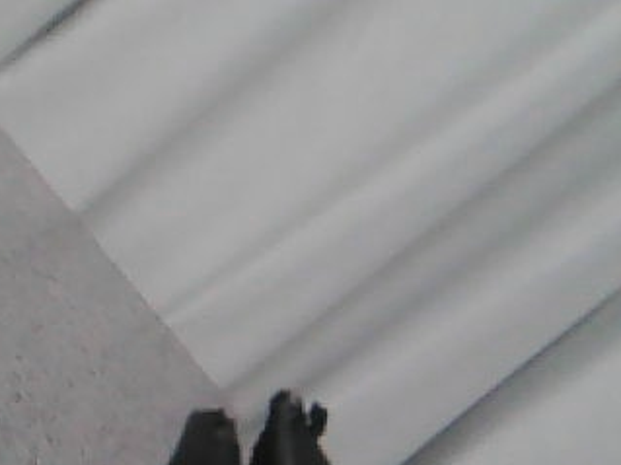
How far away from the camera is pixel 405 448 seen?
701 millimetres

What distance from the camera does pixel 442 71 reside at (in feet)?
2.09

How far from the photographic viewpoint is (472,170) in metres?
0.64

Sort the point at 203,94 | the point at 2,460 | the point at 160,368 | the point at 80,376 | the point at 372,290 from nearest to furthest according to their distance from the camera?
the point at 2,460
the point at 80,376
the point at 160,368
the point at 203,94
the point at 372,290

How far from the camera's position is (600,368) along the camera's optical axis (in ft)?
2.34

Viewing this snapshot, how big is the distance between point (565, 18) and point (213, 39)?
23.1 centimetres

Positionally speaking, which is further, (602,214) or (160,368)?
(602,214)

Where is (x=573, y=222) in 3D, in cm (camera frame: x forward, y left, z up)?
(66.3, -17.7, 0.7)

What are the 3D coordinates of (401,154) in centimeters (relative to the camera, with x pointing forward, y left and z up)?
(64.1, -6.1, 5.2)

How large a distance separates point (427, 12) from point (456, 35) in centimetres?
2.5

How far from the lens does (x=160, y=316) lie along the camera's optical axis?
64.3 centimetres

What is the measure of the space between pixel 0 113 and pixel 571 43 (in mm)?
367

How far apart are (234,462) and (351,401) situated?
0.58 meters

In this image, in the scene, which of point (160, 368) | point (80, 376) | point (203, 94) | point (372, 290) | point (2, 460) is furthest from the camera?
point (372, 290)

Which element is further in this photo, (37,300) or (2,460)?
(37,300)

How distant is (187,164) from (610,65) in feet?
0.94

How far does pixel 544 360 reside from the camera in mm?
733

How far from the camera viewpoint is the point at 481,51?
63.7 centimetres

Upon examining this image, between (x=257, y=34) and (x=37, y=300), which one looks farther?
(x=257, y=34)

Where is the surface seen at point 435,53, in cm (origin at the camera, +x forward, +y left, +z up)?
(63.7, -8.2, 11.8)

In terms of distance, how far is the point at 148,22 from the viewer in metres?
0.59

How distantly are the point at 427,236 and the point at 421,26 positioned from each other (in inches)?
5.61

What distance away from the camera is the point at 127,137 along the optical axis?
23.98 inches
